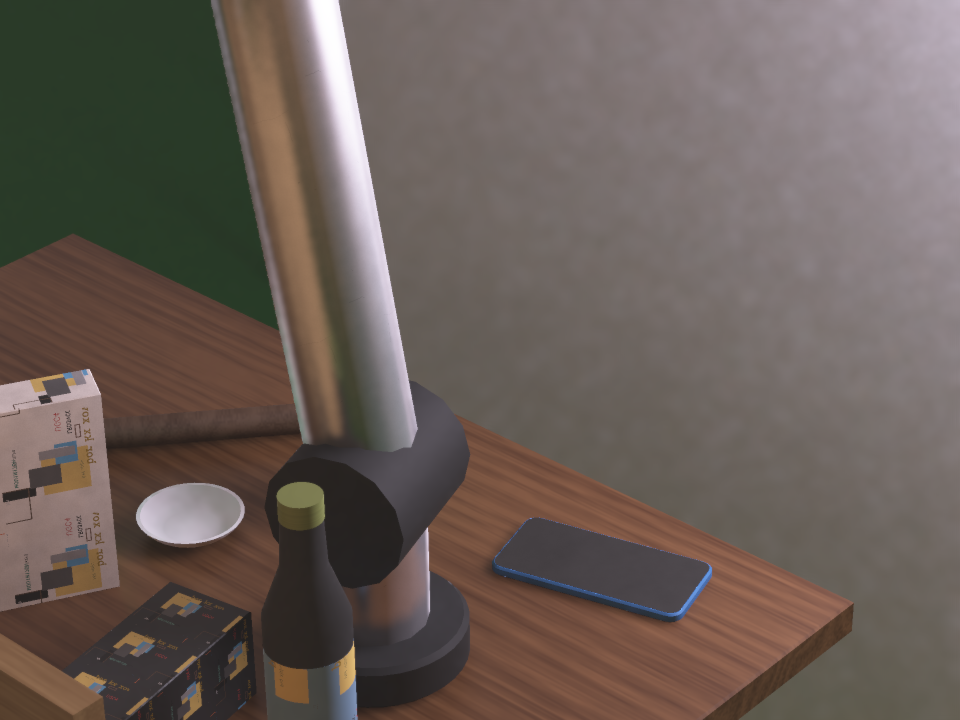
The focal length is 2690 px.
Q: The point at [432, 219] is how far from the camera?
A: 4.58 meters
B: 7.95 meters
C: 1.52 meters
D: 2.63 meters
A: D
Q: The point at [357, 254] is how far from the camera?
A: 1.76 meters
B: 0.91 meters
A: A
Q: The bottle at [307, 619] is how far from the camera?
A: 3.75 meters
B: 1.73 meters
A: B
